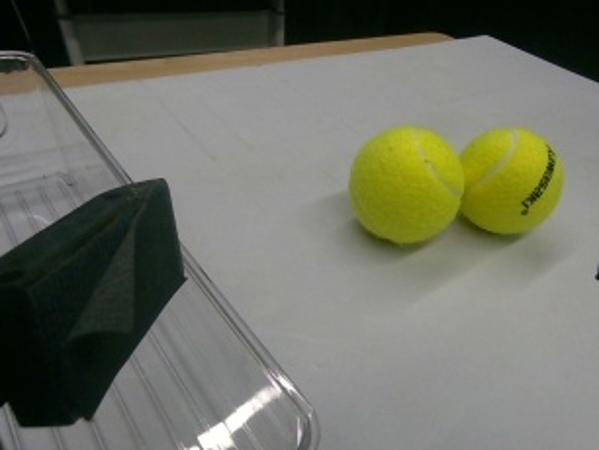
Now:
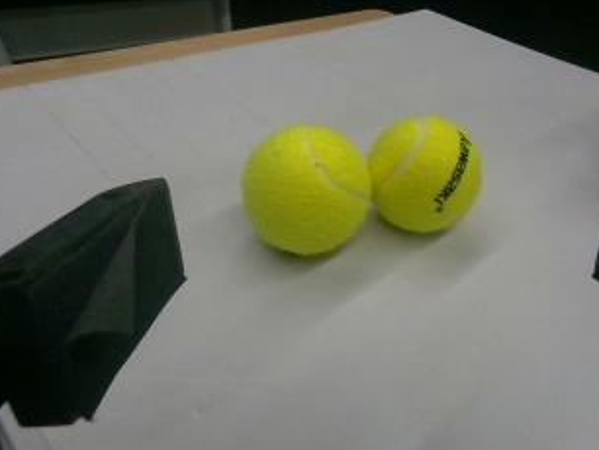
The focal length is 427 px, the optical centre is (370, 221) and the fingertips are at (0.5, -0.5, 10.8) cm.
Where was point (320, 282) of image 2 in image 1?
[409, 270]
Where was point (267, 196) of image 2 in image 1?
[379, 185]
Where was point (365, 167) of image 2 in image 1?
[461, 168]
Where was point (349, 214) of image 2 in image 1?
[447, 208]
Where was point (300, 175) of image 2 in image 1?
[411, 168]
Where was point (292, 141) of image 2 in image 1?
[404, 139]
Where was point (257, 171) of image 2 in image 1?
[371, 163]
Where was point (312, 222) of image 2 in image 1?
[417, 211]
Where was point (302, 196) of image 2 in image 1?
[412, 187]
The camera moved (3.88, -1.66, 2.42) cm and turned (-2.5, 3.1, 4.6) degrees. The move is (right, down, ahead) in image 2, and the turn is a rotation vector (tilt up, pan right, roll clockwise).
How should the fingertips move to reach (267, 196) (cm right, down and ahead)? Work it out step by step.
In image 1: (379, 185)
Lens distortion: small
With the camera's turn undone = (379, 185) rotated by (2.5, -3.1, -4.6) degrees = (352, 166)
Shift in x = 352 − 267 = 85 px
Pixels from centre = 352 − 370 = -18 px
Depth = (focal length × move right − pixels from centre × move ahead) ÷ shift = (427 × 3.88 − (-18) × 2.42) ÷ 85 = (1656.76 − (-43.56)) ÷ 85 = 1700.32 ÷ 85 = 20.0 cm
Right of the camera = (x − centre x) × depth ÷ focal length = (267 − 370) × 20.0 ÷ 427 = -4.8 cm
Down from the camera = (y − centre y) × depth ÷ focal length = (196 − 221) × 20.0 ÷ 427 = -1.2 cm
From the fingertips = (right, down, depth) − fingertips = (-4.8, -1.2, 20.0) − (0.5, -0.5, 10.8) = (-5.3, -0.7, 9.2) cm
If I closed now, would that point be between the fingertips? no
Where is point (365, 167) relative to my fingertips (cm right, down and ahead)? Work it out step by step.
In image 1: (461, 168)
Lens distortion: small
With the camera's turn undone = (461, 168) rotated by (2.5, -3.1, -4.6) degrees = (432, 143)
Shift in x = 432 − 365 = 67 px
Pixels from centre = 432 − 370 = 62 px
Depth = (focal length × move right − pixels from centre × move ahead) ÷ shift = (427 × 3.88 − 62 × 2.42) ÷ 67 = (1656.76 − 150.04) ÷ 67 = 1506.72 ÷ 67 = 22.5 cm
Right of the camera = (x − centre x) × depth ÷ focal length = (365 − 370) × 22.5 ÷ 427 = -0.3 cm
Down from the camera = (y − centre y) × depth ÷ focal length = (167 − 221) × 22.5 ÷ 427 = -2.8 cm
From the fingertips = (right, down, depth) − fingertips = (-0.3, -2.8, 22.5) − (0.5, -0.5, 10.8) = (-0.8, -2.3, 11.7) cm
If I closed now, would that point be between the fingertips? no
